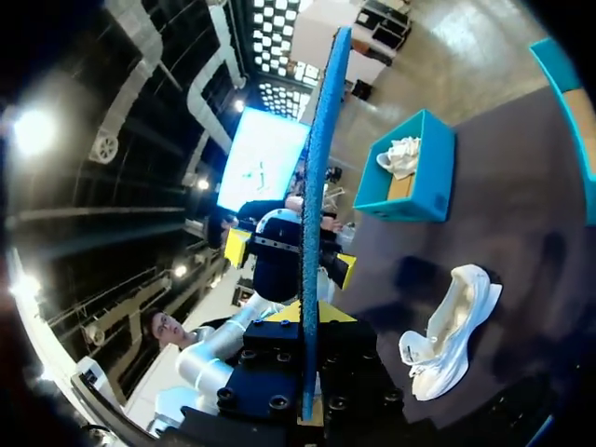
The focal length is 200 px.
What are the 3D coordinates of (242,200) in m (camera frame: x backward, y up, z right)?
(-1.849, 0.281, -0.678)

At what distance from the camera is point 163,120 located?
3444 millimetres

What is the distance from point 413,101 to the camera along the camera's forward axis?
7.089ft

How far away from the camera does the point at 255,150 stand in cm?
163.7

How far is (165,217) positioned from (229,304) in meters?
3.324

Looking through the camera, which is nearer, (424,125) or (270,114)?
(424,125)

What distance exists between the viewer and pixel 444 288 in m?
0.376

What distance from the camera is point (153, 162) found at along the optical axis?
12.269 ft

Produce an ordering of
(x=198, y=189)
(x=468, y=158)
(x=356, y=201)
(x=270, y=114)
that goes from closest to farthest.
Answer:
(x=468, y=158) → (x=356, y=201) → (x=270, y=114) → (x=198, y=189)

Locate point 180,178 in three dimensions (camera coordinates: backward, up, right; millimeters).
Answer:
(-4956, 1572, -4056)

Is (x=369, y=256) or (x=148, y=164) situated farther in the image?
(x=148, y=164)

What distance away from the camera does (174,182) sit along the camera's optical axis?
15.741 ft

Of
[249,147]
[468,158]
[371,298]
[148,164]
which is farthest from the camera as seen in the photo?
[148,164]

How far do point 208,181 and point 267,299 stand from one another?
7163 mm

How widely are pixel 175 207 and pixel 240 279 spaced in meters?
3.149

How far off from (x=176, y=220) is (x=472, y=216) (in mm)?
6920

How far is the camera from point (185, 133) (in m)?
4.433

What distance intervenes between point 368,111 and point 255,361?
17.583 feet

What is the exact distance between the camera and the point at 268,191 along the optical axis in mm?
1824

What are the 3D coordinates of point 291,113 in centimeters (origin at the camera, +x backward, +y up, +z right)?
(-667.8, 451.7, -74.8)

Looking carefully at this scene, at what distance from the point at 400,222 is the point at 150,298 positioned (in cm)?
721.6

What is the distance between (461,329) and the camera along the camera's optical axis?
8.36 inches
